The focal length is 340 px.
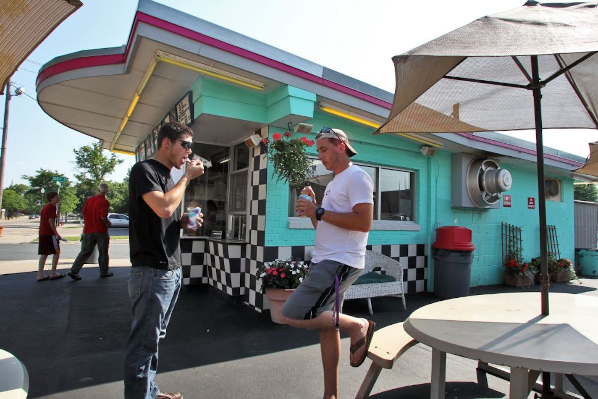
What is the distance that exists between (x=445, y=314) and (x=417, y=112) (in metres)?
1.43

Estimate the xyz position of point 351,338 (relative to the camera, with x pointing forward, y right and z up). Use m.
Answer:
(2.05, 0.31, -0.83)

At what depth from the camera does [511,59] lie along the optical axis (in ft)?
8.05

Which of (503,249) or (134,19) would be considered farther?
(503,249)

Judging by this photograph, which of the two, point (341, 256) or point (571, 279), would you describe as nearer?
point (341, 256)

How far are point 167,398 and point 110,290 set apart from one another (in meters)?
3.85

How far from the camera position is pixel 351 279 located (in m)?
2.12

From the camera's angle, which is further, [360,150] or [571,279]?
[571,279]

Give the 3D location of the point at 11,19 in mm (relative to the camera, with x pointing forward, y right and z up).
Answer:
(1556, -1297, 815)

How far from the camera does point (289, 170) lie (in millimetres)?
3916

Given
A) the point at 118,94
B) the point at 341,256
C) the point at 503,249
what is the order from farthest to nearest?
the point at 503,249 > the point at 118,94 > the point at 341,256

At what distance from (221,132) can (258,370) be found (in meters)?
3.24

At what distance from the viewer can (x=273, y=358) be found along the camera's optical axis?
2.98 metres

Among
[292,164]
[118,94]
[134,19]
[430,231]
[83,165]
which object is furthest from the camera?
[83,165]

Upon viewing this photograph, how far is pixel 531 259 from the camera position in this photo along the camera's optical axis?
25.2ft

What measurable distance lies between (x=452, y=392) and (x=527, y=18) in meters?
2.42

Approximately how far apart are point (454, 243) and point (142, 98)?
5.15 meters

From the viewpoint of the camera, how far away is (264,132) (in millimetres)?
4508

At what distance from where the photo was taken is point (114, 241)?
15555 mm

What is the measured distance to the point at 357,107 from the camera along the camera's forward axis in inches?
177

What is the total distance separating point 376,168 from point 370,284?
1.97 metres

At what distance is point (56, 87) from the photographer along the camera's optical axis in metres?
4.31

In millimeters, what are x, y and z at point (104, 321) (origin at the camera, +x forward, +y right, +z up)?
(3793, -2145, -1349)
